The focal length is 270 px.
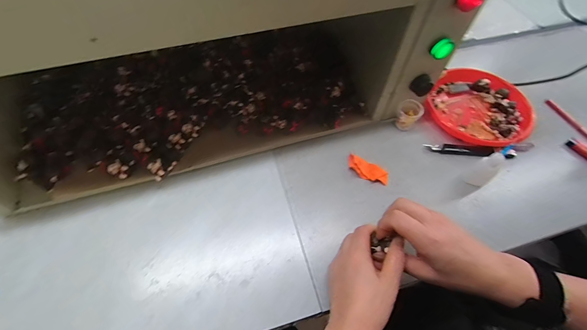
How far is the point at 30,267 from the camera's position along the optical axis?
0.35 m

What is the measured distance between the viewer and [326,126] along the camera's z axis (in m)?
0.46

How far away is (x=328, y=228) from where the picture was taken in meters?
0.39

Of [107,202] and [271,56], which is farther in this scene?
[271,56]

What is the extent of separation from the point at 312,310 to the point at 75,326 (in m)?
0.28

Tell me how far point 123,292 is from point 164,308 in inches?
2.18

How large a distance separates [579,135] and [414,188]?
13.78 inches

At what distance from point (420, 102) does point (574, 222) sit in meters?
0.29

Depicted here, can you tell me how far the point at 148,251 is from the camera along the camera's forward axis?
362mm

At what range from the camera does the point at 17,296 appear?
330 mm

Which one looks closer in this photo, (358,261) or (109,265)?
(358,261)

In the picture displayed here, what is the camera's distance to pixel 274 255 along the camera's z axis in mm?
369

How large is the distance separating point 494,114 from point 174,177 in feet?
1.88

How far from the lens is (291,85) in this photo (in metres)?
0.50

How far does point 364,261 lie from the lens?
310 millimetres

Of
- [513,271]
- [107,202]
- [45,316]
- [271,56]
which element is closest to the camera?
[513,271]

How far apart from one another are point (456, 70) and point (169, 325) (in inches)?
25.73

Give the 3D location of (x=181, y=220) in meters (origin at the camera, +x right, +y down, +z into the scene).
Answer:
(-0.156, 0.077, 0.383)

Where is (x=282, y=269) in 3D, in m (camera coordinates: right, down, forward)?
(-0.014, 0.137, 0.361)

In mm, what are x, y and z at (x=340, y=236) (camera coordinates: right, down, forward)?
(66, 100, 386)

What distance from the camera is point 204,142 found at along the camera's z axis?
0.44 metres

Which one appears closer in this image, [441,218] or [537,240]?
[441,218]

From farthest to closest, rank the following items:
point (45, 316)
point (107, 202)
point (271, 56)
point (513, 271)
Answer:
point (271, 56), point (107, 202), point (45, 316), point (513, 271)
